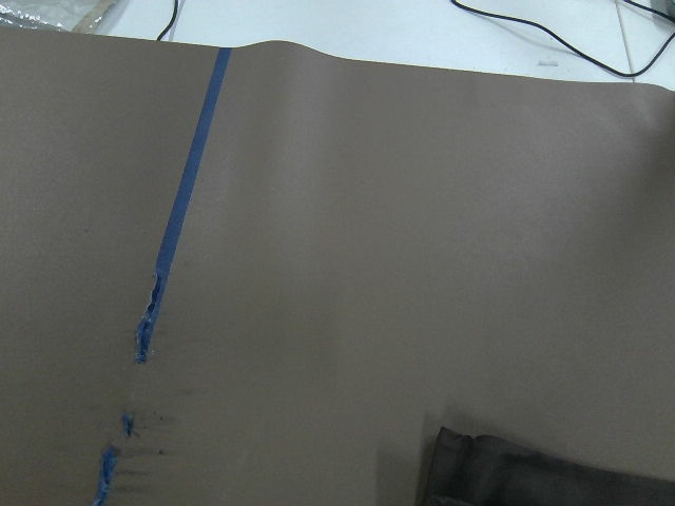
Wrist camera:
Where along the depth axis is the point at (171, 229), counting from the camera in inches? approximately 12.8 inches
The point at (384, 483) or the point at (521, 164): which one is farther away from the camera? the point at (521, 164)
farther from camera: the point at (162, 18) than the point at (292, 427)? yes
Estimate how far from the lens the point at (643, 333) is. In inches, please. approximately 11.9 inches
